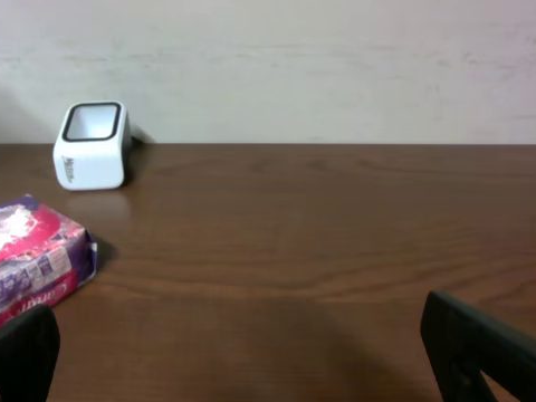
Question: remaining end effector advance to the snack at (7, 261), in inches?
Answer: 6.3 in.

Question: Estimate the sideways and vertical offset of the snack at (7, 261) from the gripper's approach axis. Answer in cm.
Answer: Left by 17.5 cm and down by 8.9 cm.

